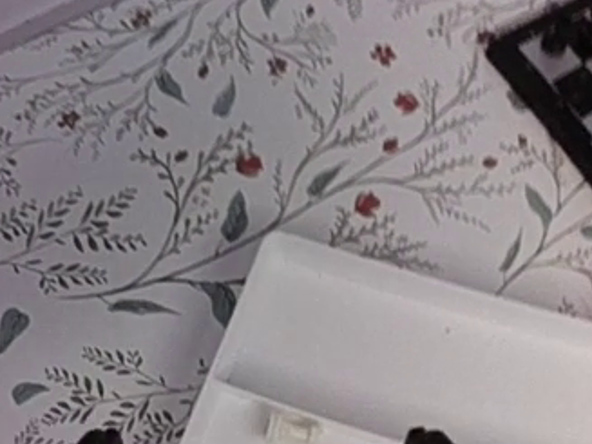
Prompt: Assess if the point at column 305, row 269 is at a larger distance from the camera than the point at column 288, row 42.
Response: no

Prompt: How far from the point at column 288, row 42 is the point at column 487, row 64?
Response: 13.5 cm

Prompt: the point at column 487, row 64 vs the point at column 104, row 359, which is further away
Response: the point at column 487, row 64

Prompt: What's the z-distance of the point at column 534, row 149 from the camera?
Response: 36.1 cm

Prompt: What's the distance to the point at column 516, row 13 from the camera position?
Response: 40.2 cm

